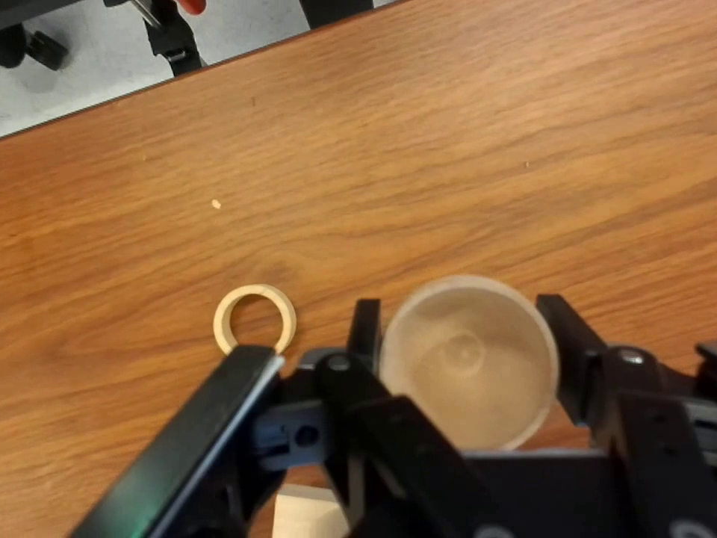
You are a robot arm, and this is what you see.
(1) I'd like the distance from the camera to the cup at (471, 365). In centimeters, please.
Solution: 16.8
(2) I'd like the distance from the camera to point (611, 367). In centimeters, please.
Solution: 11.9
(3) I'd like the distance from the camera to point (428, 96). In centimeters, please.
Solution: 28.3
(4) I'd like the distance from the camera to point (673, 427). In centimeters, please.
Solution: 8.6
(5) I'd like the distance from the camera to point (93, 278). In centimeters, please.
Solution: 30.0
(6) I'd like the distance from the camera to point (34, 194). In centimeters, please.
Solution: 30.4
